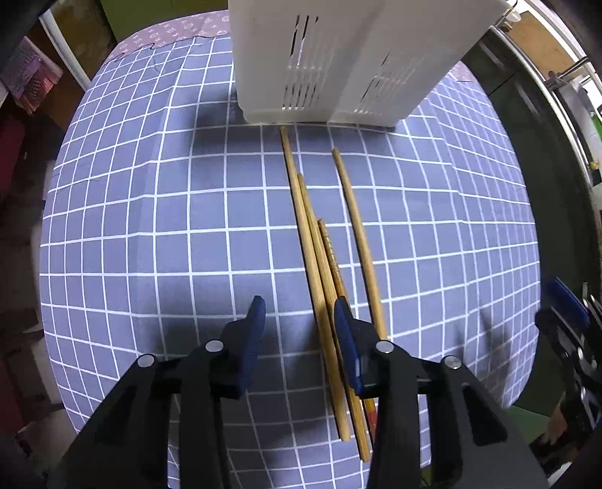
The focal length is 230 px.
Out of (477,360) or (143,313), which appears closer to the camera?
(143,313)

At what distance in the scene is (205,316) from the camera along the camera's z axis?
0.440 feet

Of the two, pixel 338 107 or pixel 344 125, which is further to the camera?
pixel 344 125

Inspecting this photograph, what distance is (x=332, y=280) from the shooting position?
0.145m

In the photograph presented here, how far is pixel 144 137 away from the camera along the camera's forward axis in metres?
0.144

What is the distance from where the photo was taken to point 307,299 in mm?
145

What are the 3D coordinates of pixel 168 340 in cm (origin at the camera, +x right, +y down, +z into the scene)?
(-8.7, 6.3, 12.7)

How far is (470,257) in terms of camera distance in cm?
16.9

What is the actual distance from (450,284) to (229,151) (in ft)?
0.668

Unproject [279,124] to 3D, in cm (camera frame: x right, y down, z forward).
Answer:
(-1.5, -9.4, 16.0)

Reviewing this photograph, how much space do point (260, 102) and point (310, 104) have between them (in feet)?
0.115

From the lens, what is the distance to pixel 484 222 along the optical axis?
17.8 cm

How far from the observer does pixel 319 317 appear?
0.462 ft

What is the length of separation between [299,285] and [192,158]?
0.118m

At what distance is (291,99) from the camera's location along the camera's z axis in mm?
132

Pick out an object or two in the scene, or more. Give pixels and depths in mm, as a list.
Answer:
- white utensil holder [350,56]: 94 mm

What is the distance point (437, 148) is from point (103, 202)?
298mm

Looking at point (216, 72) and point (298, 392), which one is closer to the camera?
point (298, 392)
